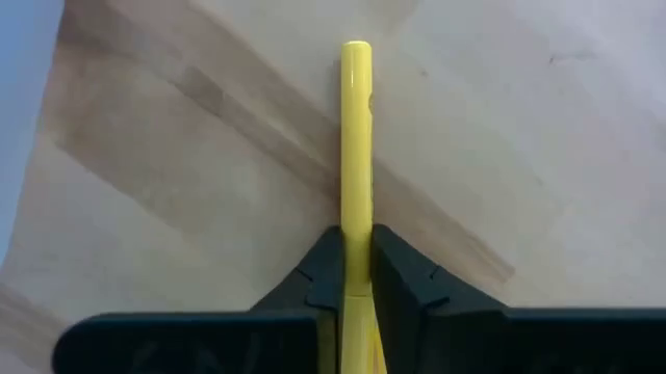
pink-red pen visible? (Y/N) N
